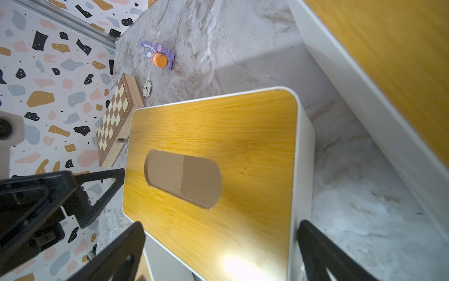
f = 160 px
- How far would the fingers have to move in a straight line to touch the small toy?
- Something like 317 mm.
